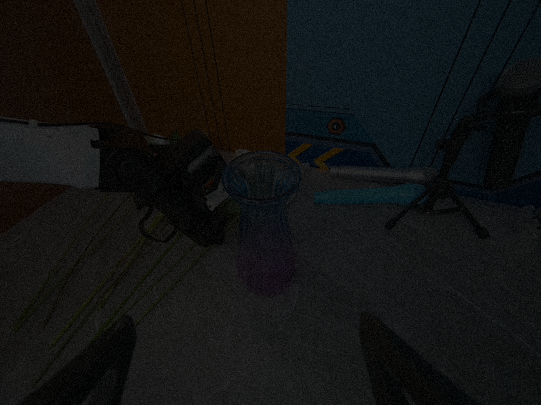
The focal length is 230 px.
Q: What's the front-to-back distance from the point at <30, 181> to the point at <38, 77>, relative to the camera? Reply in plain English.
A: 34.3 cm farther.
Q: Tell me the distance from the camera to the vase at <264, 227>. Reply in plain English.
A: 31.6 cm or so.
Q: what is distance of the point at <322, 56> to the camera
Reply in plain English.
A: 52.2 cm, roughly.
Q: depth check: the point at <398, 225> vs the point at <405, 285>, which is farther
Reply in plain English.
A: I think the point at <398, 225>.
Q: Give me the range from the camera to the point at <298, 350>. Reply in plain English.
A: Roughly 35.0 cm from the viewpoint.
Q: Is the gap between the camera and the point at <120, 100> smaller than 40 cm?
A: No.
